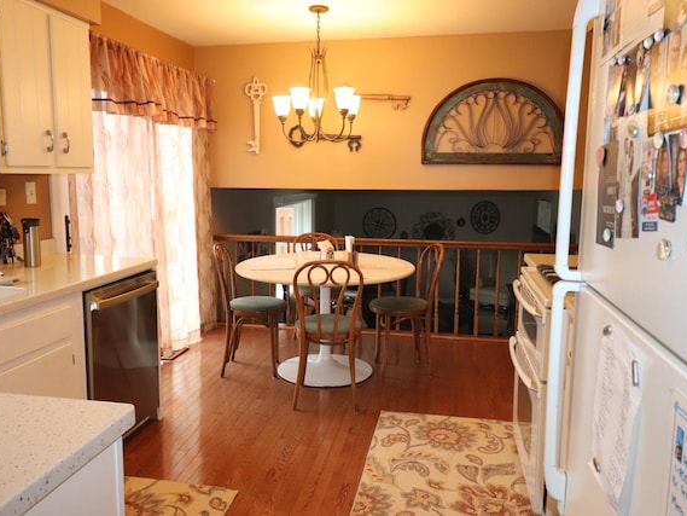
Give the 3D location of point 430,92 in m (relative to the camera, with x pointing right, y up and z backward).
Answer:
(0.70, 1.34, -4.66)

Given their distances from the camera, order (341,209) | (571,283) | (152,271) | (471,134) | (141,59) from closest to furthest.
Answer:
(571,283) < (152,271) < (141,59) < (471,134) < (341,209)

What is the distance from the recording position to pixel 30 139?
2640mm

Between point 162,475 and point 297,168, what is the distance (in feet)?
9.74

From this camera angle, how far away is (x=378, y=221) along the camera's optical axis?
612 centimetres

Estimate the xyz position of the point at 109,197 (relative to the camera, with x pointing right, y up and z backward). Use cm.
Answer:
(-147, 38, -359)

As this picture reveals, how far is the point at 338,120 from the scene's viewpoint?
4.83 meters

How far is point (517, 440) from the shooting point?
272 cm

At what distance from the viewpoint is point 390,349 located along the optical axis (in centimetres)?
447

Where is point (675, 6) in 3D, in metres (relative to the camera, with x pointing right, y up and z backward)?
(0.51, 0.38, -0.88)

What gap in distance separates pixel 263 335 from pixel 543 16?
3237 mm

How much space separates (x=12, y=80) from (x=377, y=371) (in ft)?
8.95

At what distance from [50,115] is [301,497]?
2128 mm

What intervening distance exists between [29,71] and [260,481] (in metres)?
2.13

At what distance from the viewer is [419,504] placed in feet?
7.91

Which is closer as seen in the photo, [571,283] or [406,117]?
[571,283]

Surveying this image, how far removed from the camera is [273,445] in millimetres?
2893

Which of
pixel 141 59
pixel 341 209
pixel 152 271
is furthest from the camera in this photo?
pixel 341 209

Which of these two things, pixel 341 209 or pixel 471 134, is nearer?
pixel 471 134

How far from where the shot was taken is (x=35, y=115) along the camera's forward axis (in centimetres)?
266

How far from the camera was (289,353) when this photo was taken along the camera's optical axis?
4341 mm

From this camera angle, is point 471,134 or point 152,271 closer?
point 152,271

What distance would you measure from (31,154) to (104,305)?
79 centimetres
